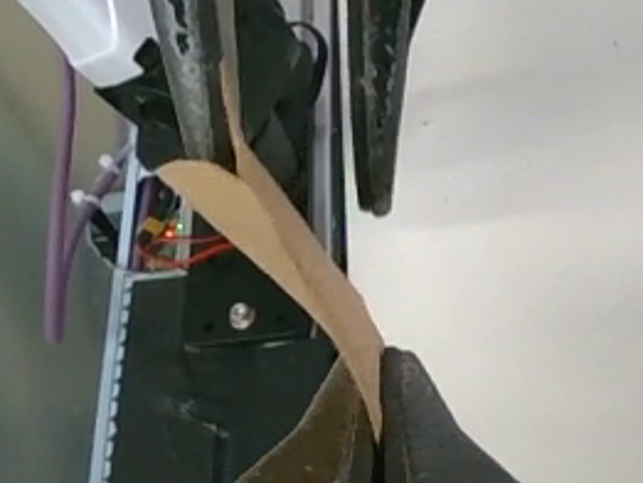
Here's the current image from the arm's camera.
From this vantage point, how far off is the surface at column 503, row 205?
about 20.4 in
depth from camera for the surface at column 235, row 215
about 5.5 in
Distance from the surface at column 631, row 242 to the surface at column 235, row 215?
about 15.2 in
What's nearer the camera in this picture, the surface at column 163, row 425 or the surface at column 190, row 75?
the surface at column 190, row 75
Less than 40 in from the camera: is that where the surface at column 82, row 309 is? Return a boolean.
true
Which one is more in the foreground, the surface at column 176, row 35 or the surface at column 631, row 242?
the surface at column 176, row 35
